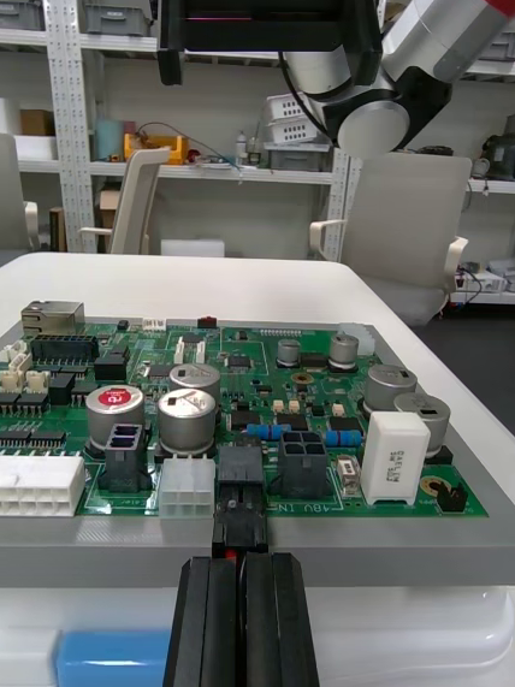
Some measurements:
| measured depth of the white connector at (187, 489) | 12.0 centimetres |
| more distant: pixel (213, 292) or pixel (117, 517) | pixel (213, 292) |
| measured distance the white connector at (187, 489) to the black connector at (241, 467) | 1.5 centimetres |
| camera depth of pixel (96, 124) | 271.6 centimetres |
